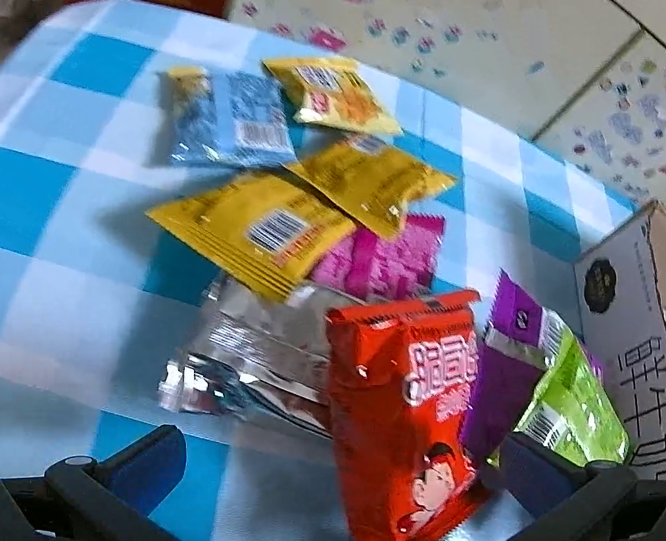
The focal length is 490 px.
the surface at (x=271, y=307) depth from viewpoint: 7.4 inches.
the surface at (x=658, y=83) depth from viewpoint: 12.2 inches.
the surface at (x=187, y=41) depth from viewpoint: 11.7 inches.
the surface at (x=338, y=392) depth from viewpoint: 6.6 inches.
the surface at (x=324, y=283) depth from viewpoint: 9.0 inches.
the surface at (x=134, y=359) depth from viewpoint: 7.5 inches.
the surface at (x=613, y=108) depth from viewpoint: 13.5 inches.
